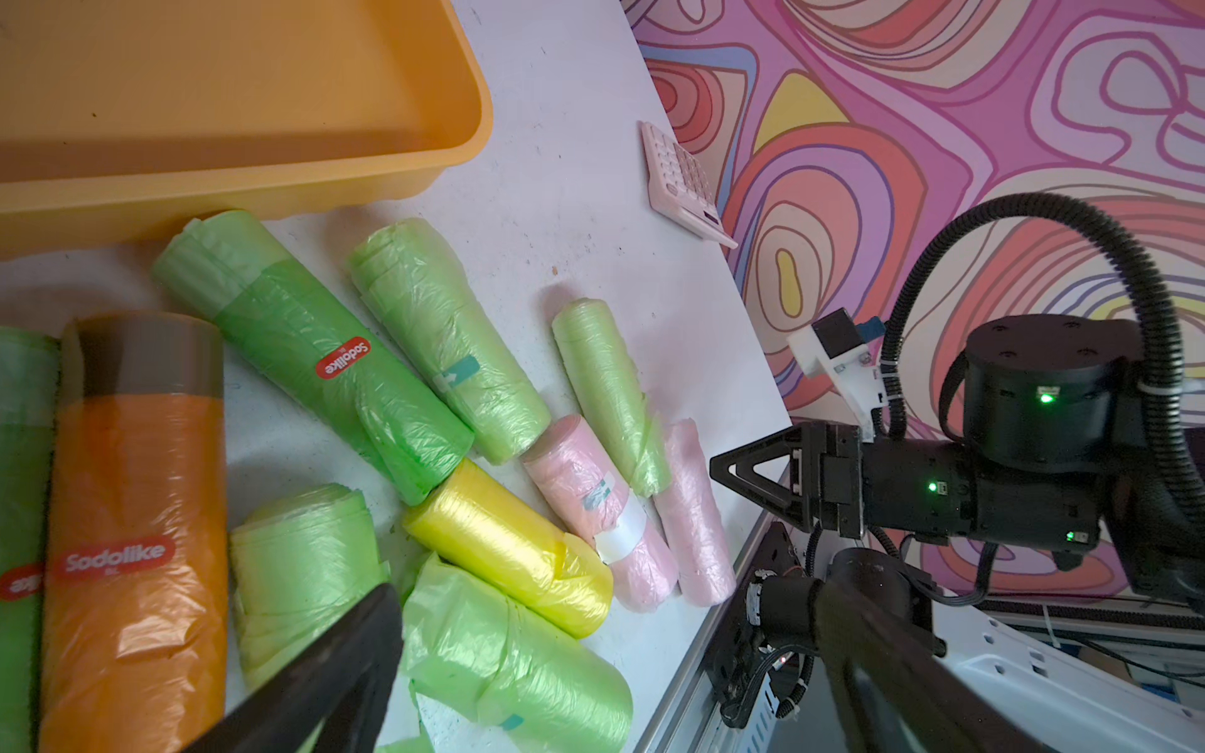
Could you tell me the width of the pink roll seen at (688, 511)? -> approx. 5 centimeters
